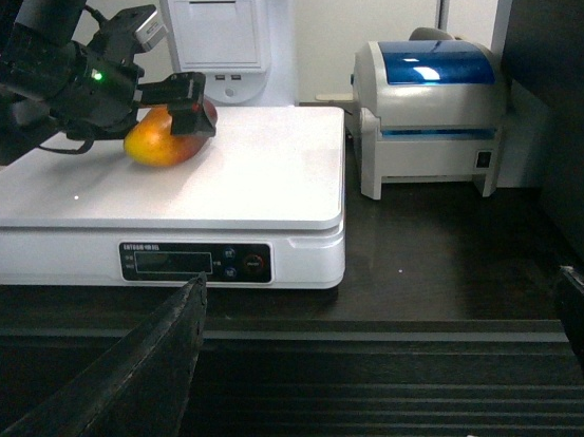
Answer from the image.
Question: Can you tell me the distance from the gripper's fingers to the mango at pixel (164,138)? [cm] Answer in a sentence.
Answer: The distance from the fingertips to the mango at pixel (164,138) is 36.5 cm.

